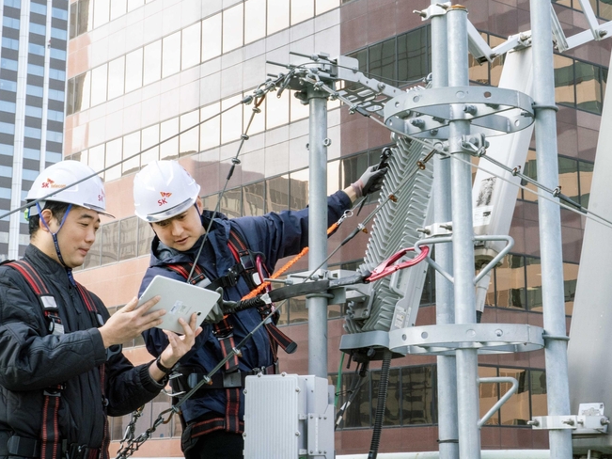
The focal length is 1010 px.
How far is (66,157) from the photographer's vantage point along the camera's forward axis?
46.2 meters

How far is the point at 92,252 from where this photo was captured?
149ft

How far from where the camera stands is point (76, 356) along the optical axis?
395cm

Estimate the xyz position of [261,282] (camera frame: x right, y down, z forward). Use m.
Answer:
(-0.23, 0.28, 5.37)

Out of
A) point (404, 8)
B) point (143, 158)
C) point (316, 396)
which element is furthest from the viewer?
point (143, 158)

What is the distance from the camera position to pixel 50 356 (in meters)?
3.90

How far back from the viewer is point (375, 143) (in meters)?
32.6

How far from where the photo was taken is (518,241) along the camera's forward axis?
31866 mm

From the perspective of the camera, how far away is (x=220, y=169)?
39.0 metres

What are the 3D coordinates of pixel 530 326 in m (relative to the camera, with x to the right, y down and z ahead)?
(0.93, 0.40, 4.17)

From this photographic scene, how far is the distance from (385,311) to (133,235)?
124 ft

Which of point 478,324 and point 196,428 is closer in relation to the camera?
point 478,324

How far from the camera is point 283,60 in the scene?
36339 millimetres

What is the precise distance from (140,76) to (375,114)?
3942 cm

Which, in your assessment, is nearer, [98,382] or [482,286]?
[98,382]

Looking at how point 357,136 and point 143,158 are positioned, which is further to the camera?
point 143,158

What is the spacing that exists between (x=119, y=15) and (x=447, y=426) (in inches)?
1703

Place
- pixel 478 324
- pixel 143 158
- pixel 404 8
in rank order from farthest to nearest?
1. pixel 143 158
2. pixel 404 8
3. pixel 478 324

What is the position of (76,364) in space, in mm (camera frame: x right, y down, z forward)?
(-882, 519, 3949)

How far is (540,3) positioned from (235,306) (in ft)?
6.90

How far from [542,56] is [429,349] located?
4.56 feet

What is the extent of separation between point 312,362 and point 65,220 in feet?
5.28

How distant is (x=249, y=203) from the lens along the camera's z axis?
3765 cm
